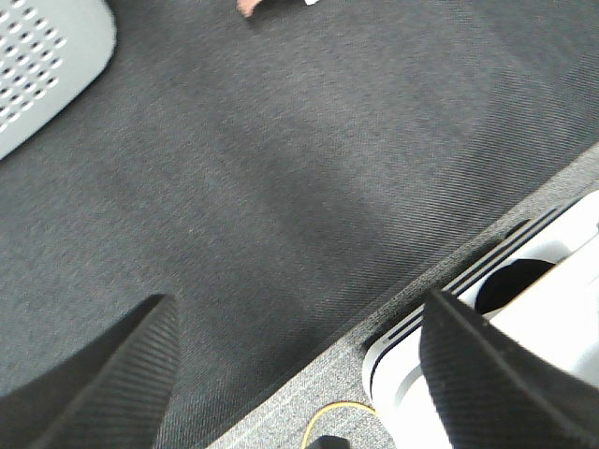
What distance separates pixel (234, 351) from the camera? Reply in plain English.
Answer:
From the lens, pixel (234, 351) is about 0.292 meters away.
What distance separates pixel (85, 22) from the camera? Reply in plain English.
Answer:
From the lens, pixel (85, 22) is about 0.278 meters away.
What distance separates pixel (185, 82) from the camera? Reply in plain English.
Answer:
From the lens, pixel (185, 82) is about 0.320 meters away.
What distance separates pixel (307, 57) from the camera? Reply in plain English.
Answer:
From the lens, pixel (307, 57) is about 0.322 meters away.
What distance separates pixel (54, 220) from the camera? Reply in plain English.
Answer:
From the lens, pixel (54, 220) is about 0.307 meters away.
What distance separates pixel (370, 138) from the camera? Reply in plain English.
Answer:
From the lens, pixel (370, 138) is about 0.312 meters away.
